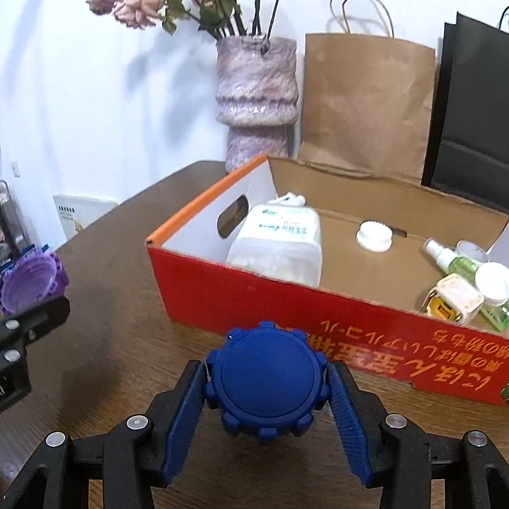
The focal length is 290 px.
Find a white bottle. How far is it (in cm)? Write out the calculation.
Location: (277, 244)
Opposite edges: (239, 232), (320, 249)
Size in pixels = sqrt((320 - 239)^2 + (249 - 232)^2) = 83 px
Real size ≈ 5.8 cm
Distance from the camera = focal length * real size / size in pixels = 290 * 5.8 / 83 = 20.3 cm
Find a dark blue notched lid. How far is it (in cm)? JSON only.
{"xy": [266, 384], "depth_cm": 10.7}
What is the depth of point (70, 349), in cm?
19.1
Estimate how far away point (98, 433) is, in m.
0.14
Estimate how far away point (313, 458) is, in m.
0.14
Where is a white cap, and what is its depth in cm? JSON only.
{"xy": [374, 235], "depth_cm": 29.1}
